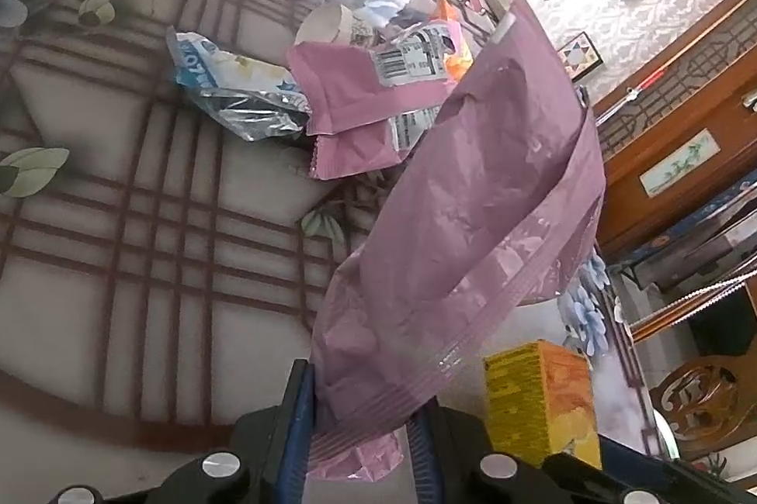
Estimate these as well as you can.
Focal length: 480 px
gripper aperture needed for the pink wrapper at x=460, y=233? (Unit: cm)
3.4 cm
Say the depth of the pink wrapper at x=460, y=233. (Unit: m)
0.089 m
